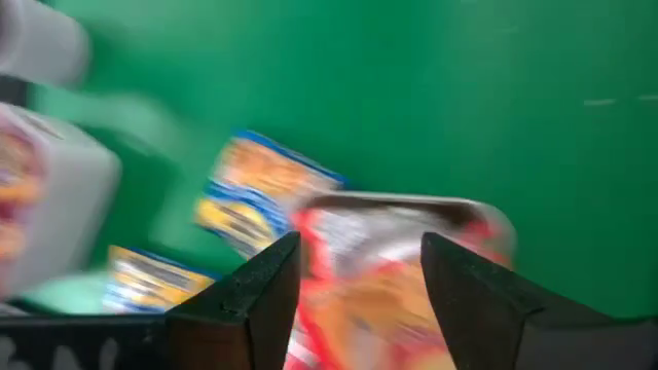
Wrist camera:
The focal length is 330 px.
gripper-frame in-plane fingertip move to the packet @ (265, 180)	left: 0.069 m / down: 0.039 m
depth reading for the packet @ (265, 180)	0.296 m
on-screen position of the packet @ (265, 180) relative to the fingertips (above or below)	above
